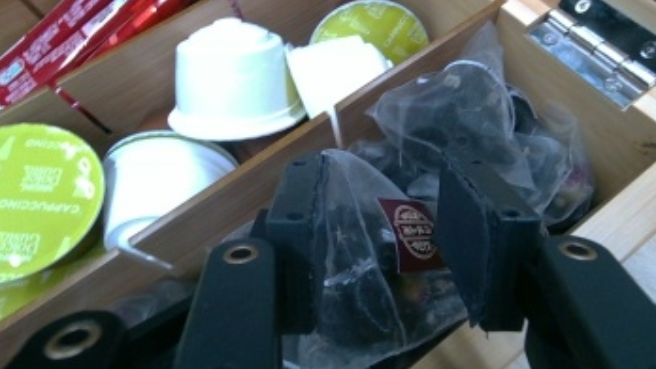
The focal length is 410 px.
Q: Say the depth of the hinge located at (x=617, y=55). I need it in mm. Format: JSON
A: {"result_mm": 123}
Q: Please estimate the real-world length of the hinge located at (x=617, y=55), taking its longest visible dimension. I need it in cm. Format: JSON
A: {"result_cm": 3.7}
